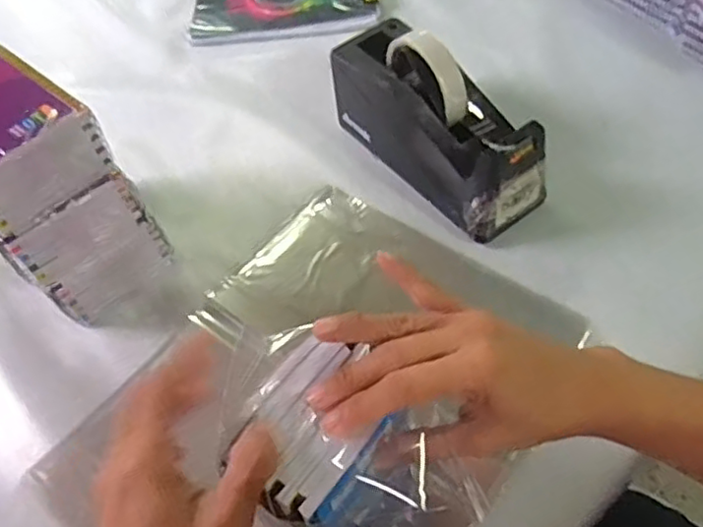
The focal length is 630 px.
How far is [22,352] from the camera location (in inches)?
19.74

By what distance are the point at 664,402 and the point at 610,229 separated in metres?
0.23

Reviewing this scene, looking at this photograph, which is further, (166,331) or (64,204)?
(166,331)

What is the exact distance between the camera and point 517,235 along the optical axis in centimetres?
51.9

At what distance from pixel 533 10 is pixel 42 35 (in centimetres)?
54.9

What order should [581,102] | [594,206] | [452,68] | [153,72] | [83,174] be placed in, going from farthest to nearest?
[153,72] > [581,102] > [594,206] > [452,68] > [83,174]

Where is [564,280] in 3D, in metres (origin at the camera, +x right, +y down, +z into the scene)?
(0.168, 0.013, 0.500)

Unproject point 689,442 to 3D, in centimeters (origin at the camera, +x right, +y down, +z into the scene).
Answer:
(16.7, 8.9, 31.7)

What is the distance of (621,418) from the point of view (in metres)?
0.32

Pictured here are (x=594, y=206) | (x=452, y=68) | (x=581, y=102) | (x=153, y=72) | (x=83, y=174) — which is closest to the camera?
(x=83, y=174)

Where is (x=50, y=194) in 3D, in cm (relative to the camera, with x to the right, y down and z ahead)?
(-20.2, -4.7, 41.9)

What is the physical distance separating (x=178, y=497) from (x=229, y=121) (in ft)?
1.43

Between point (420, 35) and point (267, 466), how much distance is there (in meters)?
0.35

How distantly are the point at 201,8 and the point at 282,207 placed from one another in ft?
1.06

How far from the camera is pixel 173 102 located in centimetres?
64.2

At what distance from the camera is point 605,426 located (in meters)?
0.32

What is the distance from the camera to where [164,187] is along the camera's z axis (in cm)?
57.8

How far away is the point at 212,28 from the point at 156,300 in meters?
0.36

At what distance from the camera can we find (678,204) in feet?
1.73

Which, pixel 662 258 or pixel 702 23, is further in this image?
pixel 702 23

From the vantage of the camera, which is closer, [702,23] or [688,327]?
[688,327]

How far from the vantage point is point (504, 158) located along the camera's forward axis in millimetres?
461

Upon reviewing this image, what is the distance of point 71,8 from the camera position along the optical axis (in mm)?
742
